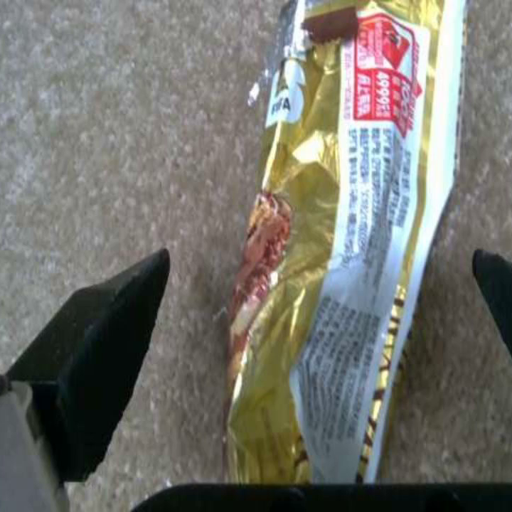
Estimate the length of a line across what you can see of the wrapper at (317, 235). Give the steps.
Real size ≈ 6.1 cm
Opposite edges: (248, 225), (429, 252)
Apparent size = √((429 - 248)² + (252 - 225)²) = 183 px
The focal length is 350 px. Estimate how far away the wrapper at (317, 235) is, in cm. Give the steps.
Distance from the camera = focal length × real size / apparent size = 350 × 6.1 / 183 = 11.7 cm
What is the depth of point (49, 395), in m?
0.067
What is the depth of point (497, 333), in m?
0.127
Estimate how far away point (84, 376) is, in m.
0.074
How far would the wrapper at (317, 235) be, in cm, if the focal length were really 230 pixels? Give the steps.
Distance from the camera = focal length × real size / apparent size = 230 × 6.1 / 183 = 7.7 cm
